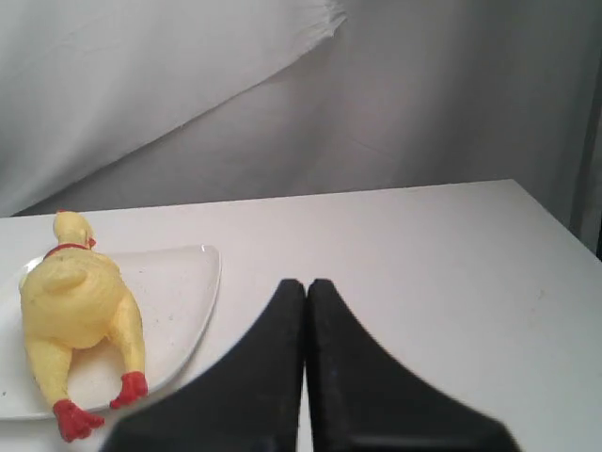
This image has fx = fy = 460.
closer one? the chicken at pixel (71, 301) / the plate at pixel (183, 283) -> Looks like the chicken.
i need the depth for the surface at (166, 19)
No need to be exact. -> It's 79 centimeters away.
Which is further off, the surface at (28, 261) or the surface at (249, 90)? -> That would be the surface at (249, 90).
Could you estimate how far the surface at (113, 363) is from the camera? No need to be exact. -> I'd estimate 40 centimeters.
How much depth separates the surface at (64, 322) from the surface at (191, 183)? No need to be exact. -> Around 60 centimeters deeper.
